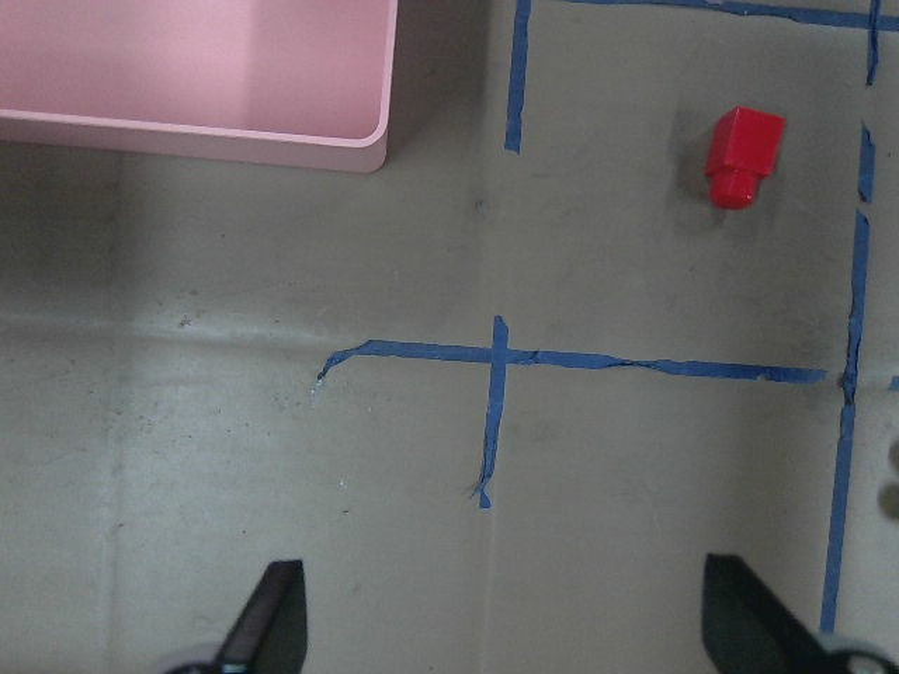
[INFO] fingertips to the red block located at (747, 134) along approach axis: 25.8 cm
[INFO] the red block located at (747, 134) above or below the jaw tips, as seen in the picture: above
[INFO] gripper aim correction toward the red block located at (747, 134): 16.8 cm right, then 15.4 cm up
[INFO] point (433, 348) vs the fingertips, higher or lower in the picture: higher
